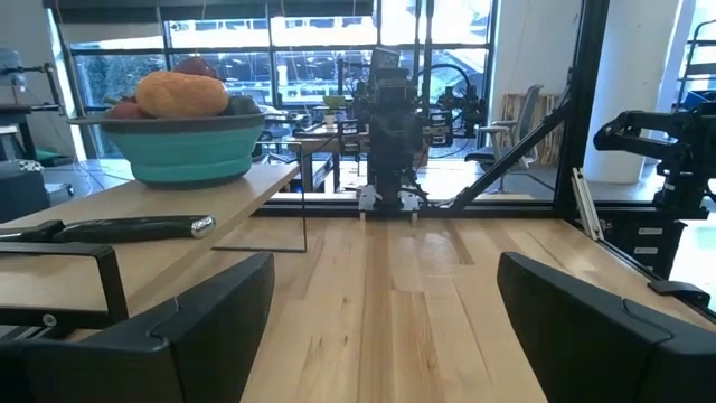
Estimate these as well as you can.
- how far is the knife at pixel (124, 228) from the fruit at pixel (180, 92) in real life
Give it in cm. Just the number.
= 16.8
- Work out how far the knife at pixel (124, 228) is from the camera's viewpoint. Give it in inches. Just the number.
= 10.3
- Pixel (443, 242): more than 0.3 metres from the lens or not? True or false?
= True
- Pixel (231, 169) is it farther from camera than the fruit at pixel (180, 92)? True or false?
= True
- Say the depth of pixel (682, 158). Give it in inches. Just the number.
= 27.8
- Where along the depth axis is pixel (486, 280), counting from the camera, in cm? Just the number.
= 50.6
